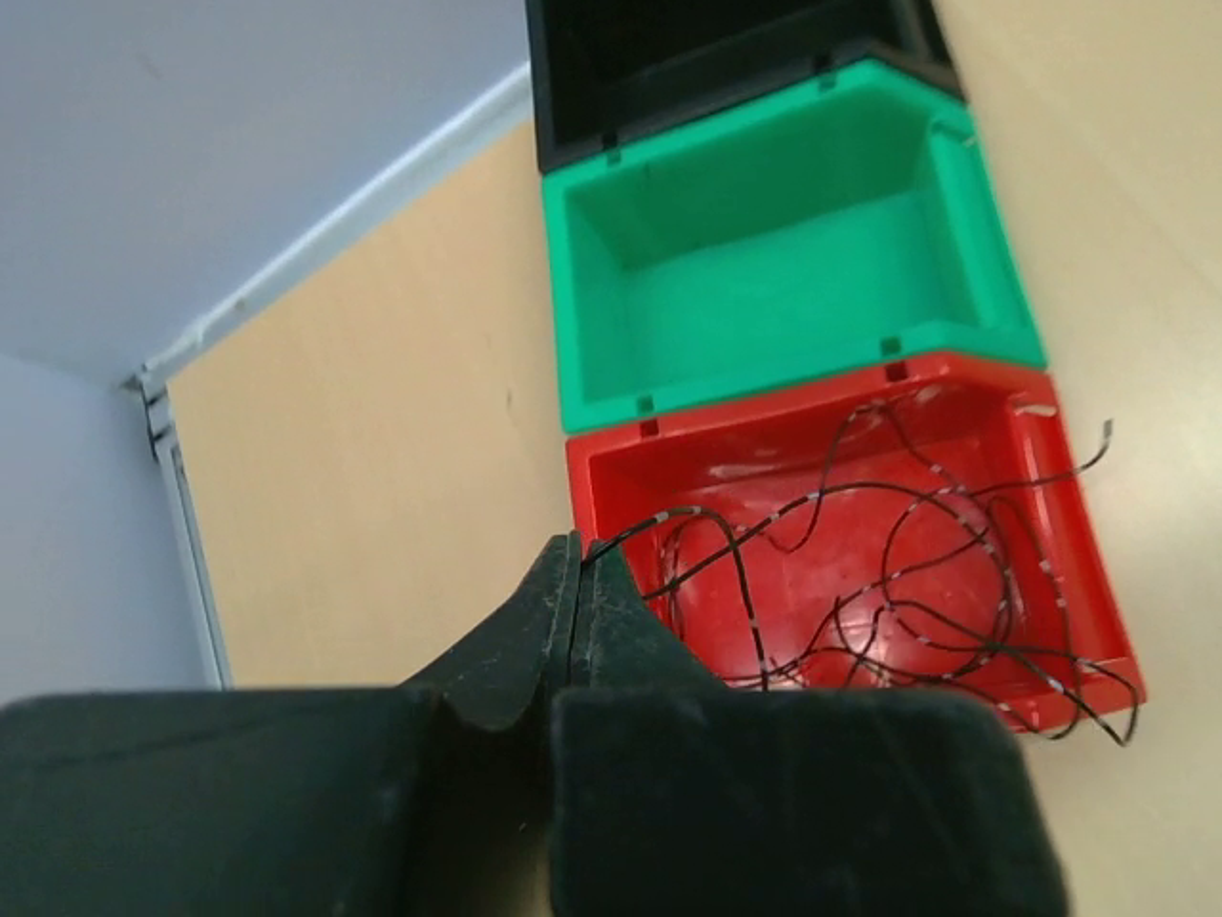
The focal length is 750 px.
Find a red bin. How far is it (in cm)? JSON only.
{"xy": [764, 436], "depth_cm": 28.2}
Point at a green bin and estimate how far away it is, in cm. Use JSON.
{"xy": [783, 373], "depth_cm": 26.3}
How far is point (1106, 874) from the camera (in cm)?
26.2
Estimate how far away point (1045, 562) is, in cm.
25.5
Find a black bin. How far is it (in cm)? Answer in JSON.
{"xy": [726, 65], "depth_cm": 39.0}
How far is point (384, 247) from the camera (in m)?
0.457
